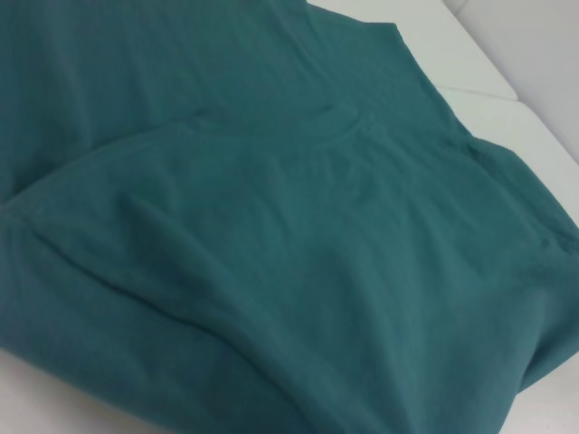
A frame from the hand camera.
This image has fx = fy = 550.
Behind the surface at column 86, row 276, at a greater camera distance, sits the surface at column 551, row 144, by 21.9 in.
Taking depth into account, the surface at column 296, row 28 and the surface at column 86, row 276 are 14.8 in apart.
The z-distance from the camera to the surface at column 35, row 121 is 11.1 in.
